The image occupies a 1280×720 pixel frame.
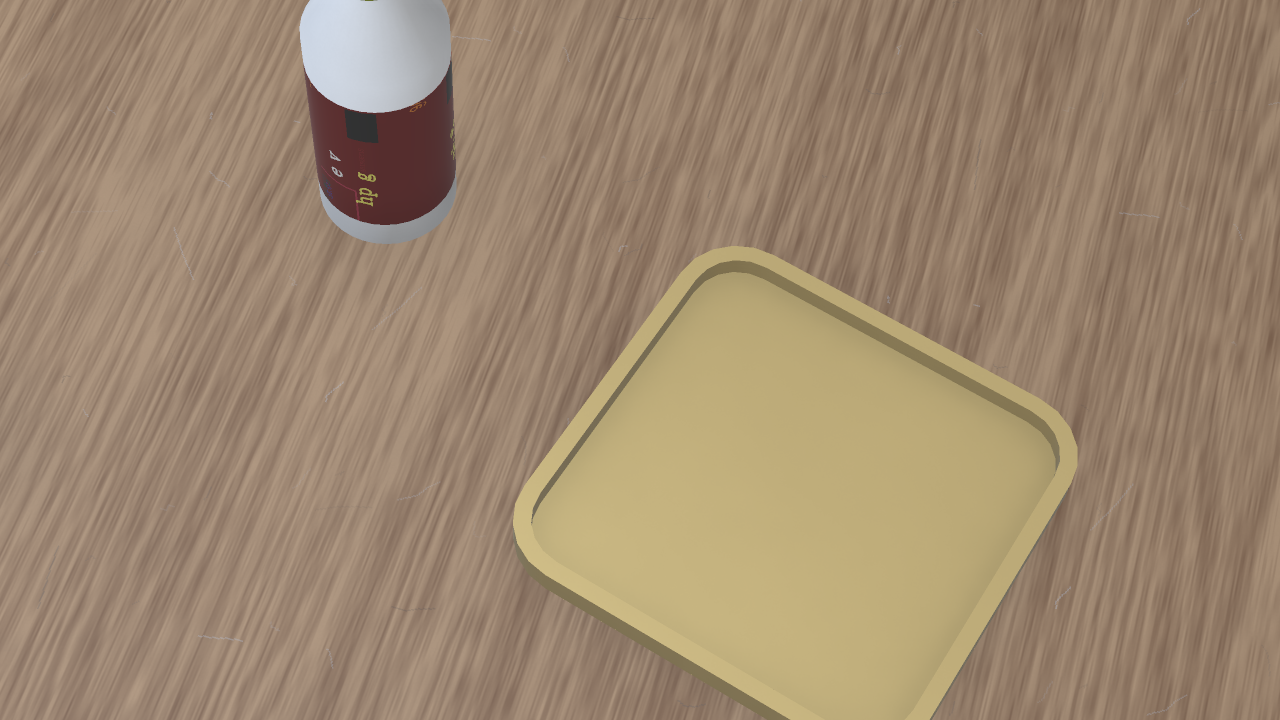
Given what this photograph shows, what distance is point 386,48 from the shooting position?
92.5 cm

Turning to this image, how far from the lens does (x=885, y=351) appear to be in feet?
3.314

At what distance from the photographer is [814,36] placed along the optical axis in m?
1.096

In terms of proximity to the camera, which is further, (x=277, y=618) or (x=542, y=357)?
(x=542, y=357)

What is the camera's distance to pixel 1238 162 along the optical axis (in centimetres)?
107.1

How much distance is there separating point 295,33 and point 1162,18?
1.308 feet

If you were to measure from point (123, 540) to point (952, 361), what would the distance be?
346 millimetres

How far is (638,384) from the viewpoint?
39.25 inches

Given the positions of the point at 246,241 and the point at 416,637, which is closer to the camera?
the point at 416,637

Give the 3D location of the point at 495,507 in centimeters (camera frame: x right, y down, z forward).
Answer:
(-5.8, 6.0, 96.9)

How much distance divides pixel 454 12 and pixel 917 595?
0.348m

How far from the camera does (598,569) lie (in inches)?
37.55

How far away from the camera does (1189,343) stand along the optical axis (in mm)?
1022

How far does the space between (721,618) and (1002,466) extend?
5.37 inches

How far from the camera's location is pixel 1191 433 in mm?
1000

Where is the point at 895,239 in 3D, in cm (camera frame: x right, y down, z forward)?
(11.1, -5.2, 104.2)

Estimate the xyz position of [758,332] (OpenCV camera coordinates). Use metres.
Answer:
(0.050, -0.012, 1.012)

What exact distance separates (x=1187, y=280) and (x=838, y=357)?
16.0 centimetres

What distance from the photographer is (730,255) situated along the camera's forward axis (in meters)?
1.020

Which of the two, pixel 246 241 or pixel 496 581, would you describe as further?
pixel 246 241

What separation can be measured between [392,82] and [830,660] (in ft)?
0.929
